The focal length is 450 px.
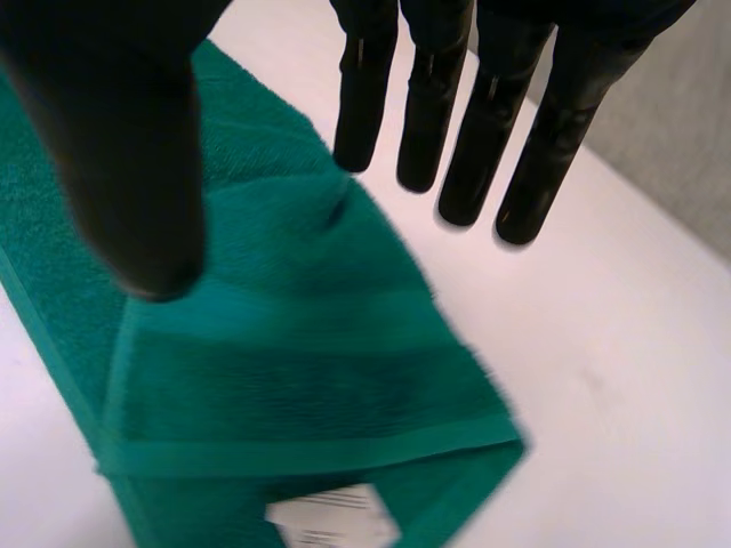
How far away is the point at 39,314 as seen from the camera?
0.208 meters

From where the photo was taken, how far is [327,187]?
0.327 metres

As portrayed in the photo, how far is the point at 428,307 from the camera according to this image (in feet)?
1.006

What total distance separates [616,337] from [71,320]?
0.389 meters

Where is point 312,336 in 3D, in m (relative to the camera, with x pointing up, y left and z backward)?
(-0.037, 0.027, -0.250)

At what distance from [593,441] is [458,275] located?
0.470ft

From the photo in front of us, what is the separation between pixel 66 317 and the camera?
211 millimetres

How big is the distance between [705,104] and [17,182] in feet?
2.221

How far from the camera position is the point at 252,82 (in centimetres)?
38.2

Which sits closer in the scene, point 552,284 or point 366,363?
point 366,363

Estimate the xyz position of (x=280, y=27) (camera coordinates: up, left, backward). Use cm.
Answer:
(25.5, 8.5, -47.0)

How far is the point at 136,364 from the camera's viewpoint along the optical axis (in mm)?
212

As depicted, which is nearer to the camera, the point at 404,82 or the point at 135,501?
the point at 135,501

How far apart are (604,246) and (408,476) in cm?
35.6

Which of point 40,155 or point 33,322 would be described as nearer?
point 33,322

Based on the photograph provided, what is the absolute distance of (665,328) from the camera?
41.7 cm

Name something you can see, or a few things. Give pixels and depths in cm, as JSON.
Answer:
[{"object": "green towel", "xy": [298, 344], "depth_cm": 24.3}]

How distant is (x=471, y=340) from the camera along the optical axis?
0.308 meters
